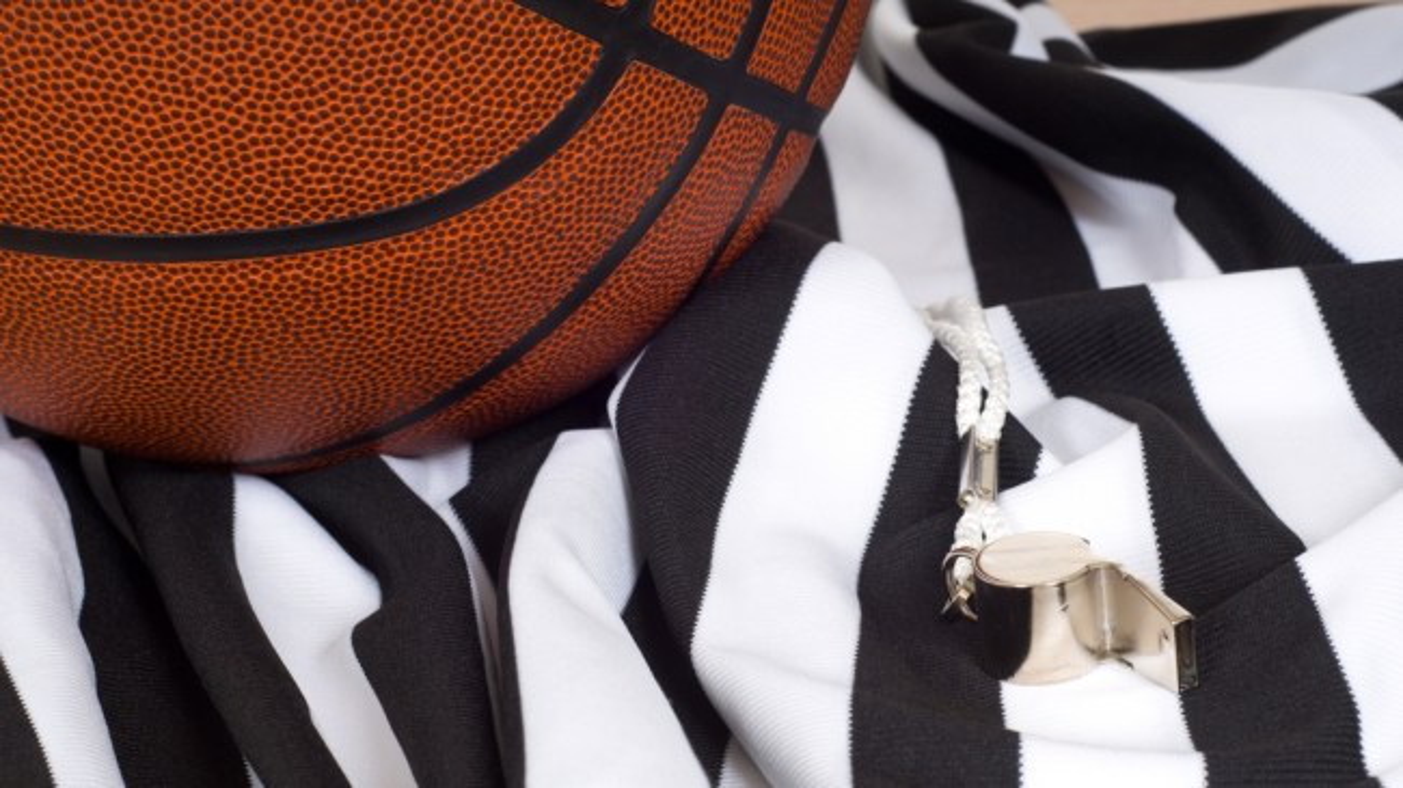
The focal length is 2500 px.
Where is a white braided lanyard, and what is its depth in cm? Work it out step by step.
Location: (974, 435)
Edges: (972, 301), (974, 618)
Size in the image = √((974 − 972)² + (618 − 301)²) = 317 px
Physical size ≈ 6.7 cm
Depth = focal length × physical size / size in the image = 2500 × 6.7 / 317 = 52.8 cm
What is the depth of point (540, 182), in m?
0.474
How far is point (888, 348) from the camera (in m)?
0.540
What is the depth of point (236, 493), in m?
0.547
